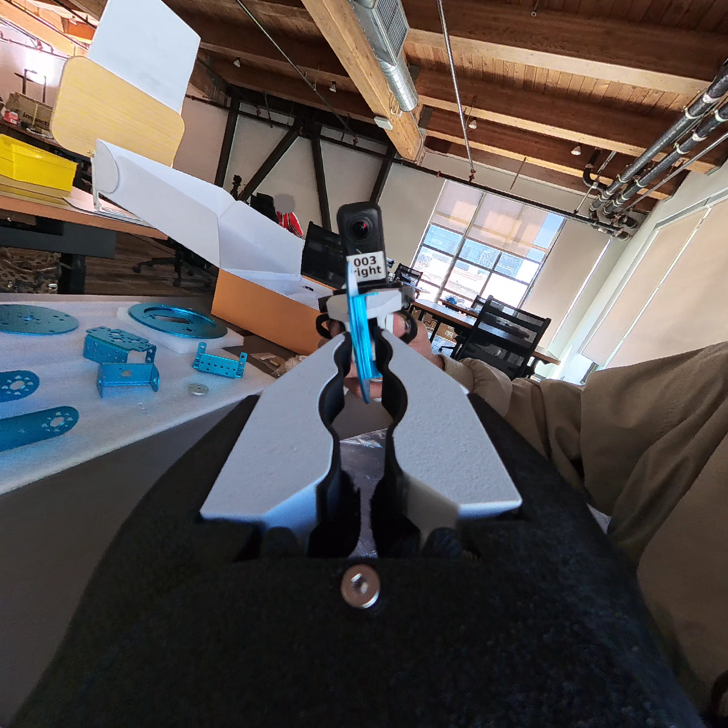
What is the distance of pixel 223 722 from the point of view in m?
0.04

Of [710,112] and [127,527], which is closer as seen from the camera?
[127,527]

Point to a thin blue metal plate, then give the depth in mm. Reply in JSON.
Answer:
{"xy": [360, 353], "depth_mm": 150}

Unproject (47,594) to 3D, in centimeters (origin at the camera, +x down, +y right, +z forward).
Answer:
(11.2, -15.3, 15.7)

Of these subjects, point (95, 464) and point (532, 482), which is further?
point (95, 464)

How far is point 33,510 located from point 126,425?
0.09m

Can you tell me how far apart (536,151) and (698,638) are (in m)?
6.01

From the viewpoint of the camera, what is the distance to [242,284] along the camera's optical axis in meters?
0.56

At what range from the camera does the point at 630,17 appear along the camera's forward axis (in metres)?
2.60

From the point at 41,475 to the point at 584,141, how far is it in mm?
5455

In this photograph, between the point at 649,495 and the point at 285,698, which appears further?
the point at 649,495

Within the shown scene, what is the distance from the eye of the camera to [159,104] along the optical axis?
1.00 meters

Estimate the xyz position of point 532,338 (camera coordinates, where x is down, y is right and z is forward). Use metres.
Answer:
(-0.169, 1.171, 2.200)

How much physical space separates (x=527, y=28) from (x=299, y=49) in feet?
11.54

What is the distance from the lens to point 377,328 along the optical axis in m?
0.14

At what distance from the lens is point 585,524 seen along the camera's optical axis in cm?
6.2

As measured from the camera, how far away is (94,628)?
0.05 m

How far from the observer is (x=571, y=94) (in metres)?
3.63

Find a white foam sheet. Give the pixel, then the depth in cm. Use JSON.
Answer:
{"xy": [89, 435], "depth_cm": 24.5}

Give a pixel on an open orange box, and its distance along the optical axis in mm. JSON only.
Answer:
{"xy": [267, 316], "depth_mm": 558}
